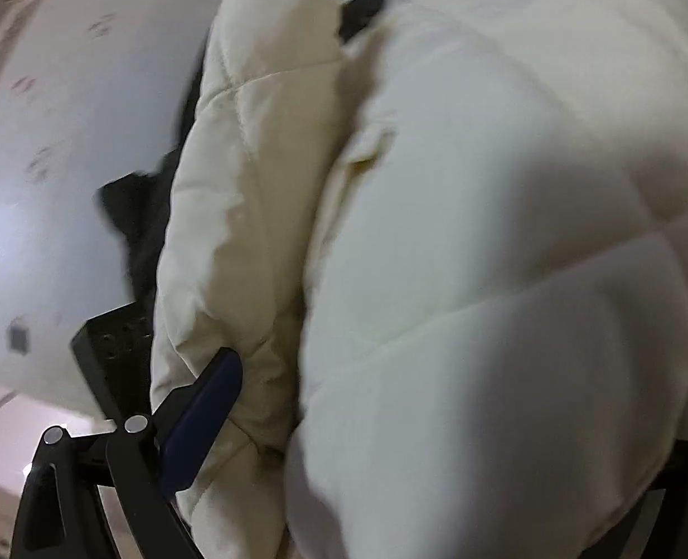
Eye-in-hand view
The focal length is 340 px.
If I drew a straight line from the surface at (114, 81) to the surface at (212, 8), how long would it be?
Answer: approx. 39.2 centimeters
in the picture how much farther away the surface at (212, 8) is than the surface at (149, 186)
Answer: approx. 23.4 centimeters
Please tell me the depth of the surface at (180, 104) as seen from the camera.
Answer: approx. 83.5 centimeters
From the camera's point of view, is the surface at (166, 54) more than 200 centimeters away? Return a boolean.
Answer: false
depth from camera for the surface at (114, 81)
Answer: approx. 75.3 centimeters
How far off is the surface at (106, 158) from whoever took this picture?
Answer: approx. 78.4 centimeters
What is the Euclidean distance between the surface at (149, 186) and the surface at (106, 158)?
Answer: approx. 42.8 centimeters
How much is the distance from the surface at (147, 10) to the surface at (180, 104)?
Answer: approx. 42.9 centimeters
